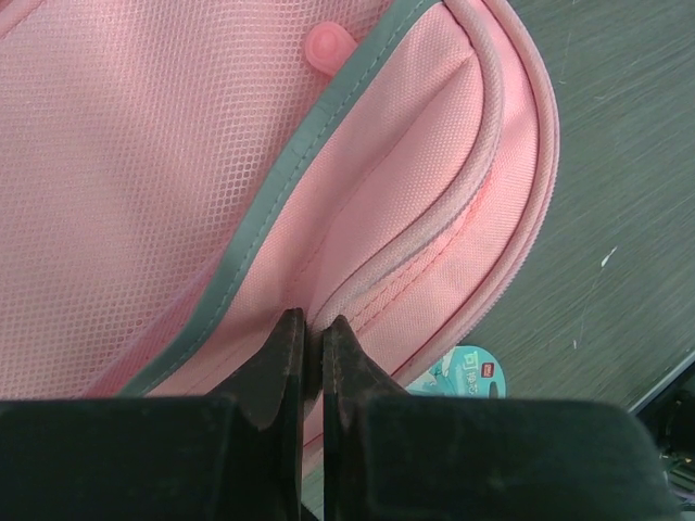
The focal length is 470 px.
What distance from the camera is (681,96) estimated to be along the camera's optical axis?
48.8 centimetres

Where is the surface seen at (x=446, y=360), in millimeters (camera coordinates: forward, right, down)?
(373, 77, 79)

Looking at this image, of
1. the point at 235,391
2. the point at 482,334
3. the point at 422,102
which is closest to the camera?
the point at 235,391

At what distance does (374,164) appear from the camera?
5.36 inches

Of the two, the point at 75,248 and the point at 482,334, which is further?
the point at 482,334

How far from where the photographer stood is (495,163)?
0.445ft

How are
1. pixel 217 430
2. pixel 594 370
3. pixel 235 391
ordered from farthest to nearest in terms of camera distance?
1. pixel 594 370
2. pixel 235 391
3. pixel 217 430

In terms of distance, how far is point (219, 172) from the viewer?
152 mm

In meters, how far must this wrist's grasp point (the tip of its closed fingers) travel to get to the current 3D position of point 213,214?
0.05

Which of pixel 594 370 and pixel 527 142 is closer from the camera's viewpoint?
pixel 527 142

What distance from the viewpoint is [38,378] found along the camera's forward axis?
0.15 metres

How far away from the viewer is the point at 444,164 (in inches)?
4.98

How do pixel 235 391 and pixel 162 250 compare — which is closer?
pixel 235 391

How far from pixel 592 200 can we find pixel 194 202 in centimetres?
39.8

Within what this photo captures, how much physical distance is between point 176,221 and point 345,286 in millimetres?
67

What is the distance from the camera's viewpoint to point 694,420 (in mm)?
476

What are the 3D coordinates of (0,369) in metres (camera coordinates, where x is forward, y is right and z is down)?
(0.141, -0.110, 0.035)

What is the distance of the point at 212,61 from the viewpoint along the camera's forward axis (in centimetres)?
14.8

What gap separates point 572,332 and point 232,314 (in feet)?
1.28

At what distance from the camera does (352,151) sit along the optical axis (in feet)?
0.45

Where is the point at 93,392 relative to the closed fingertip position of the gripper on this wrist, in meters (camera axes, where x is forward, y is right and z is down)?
(0.004, -0.074, 0.026)

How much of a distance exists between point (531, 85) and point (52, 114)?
0.15 metres

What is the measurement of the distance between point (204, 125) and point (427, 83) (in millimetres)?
71

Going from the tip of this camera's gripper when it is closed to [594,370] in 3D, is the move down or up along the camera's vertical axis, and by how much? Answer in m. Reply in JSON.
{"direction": "down", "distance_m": 0.086}

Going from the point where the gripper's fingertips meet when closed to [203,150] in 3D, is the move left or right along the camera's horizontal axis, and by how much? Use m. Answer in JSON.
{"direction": "left", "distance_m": 0.035}

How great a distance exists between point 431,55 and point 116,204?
4.28 inches

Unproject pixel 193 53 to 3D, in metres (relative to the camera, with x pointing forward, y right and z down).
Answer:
(0.148, -0.050, -0.067)
